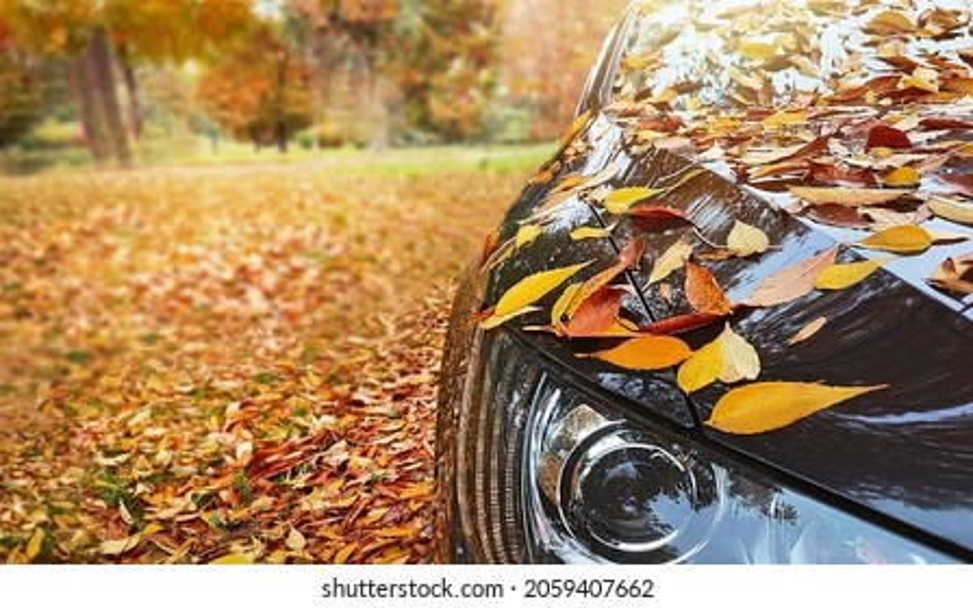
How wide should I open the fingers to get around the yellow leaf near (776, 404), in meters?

Somewhere near 0.029 m.

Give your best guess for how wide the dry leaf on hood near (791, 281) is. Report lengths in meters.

Probably around 0.023 m.

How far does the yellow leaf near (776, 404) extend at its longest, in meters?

Best guess, 0.116 m.

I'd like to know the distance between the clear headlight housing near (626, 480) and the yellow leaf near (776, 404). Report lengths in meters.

0.109 m

